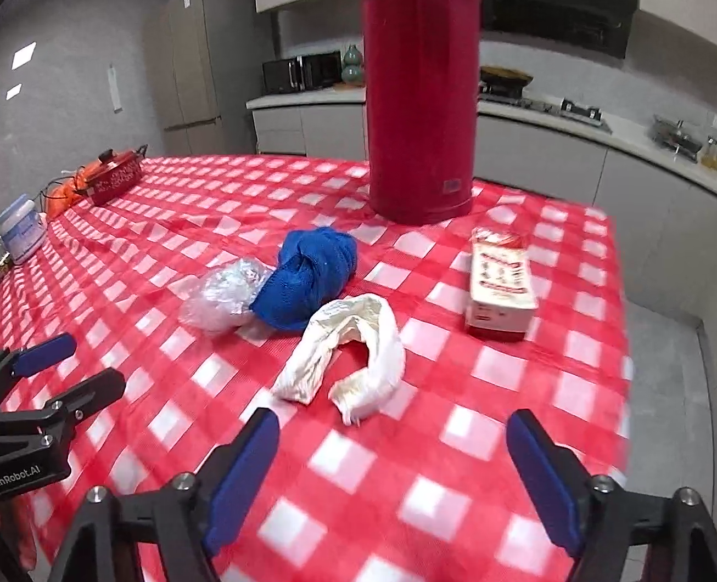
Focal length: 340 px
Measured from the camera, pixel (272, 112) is 1894 millimetres away.
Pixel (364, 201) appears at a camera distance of 438 millimetres.
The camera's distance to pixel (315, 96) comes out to 1702 millimetres.
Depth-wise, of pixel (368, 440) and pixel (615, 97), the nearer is pixel (368, 440).
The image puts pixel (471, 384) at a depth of 216 millimetres.
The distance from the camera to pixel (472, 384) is 216 millimetres.
